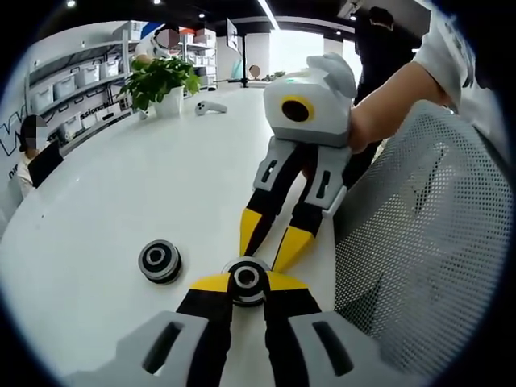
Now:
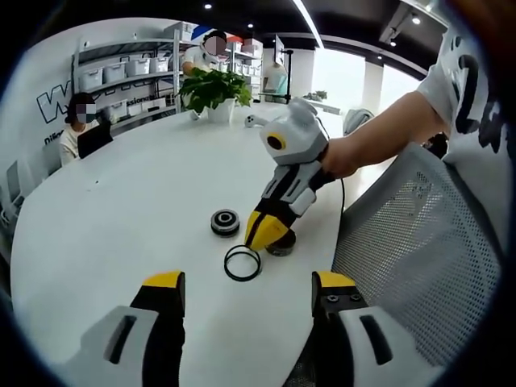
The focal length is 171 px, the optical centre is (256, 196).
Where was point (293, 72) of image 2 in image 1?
[248, 55]
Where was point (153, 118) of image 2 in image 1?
[107, 126]
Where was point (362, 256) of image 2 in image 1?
[372, 272]
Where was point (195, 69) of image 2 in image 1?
[136, 62]
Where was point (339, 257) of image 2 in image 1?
[337, 273]
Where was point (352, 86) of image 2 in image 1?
hidden
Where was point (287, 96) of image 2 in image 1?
[243, 79]
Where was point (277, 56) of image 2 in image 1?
[230, 39]
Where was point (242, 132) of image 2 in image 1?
[195, 121]
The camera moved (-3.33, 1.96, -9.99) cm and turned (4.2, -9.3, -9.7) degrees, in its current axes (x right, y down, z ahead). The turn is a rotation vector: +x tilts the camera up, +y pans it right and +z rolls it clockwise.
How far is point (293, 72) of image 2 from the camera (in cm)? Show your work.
Match in image 1: (248, 55)
Lens distortion: too large to triangulate
Depth ~ 422.0 cm
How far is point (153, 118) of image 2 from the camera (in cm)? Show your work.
Match in image 1: (107, 126)
Lens distortion: too large to triangulate
Depth ~ 213.6 cm
